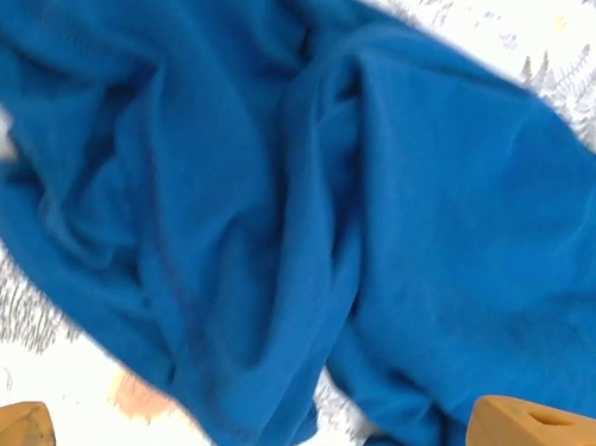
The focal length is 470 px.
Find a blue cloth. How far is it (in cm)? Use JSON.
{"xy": [268, 186], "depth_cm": 19.4}
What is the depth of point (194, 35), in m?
0.193
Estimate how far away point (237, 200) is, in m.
0.191
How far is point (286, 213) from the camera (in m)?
0.188
